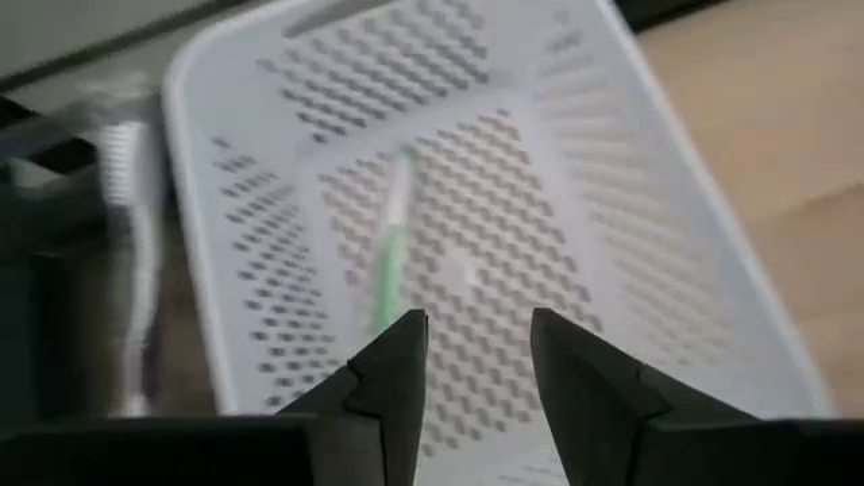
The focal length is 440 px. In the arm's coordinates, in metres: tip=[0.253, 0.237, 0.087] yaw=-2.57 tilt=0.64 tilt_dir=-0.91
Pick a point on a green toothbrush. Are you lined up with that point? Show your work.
Green toothbrush: at (389, 263)
Going straight down, the gripper lands at: (471, 346)
Offset right in the image ~ -0.038 m
Offset up in the image ~ 0.040 m
Image right, in the arm's axes = (cos(yaw), sin(yaw)) = (cos(-2.57), sin(-2.57)) = (-0.841, -0.541)
Image up, in the arm's axes = (-sin(yaw), cos(yaw)) = (0.541, -0.841)
Move = offset right * image right + offset up * image up = -0.038 * (-0.841, -0.541) + 0.040 * (0.541, -0.841) = (0.054, -0.013) m
New position = tip + move = (0.253, 0.237) + (0.054, -0.013) = (0.307, 0.224) m
Distance to move = sqrt(0.054**2 + (-0.013)**2) = 0.056 m
Lined up (within 0.02 m)? 0.056 >= 0.02, so no
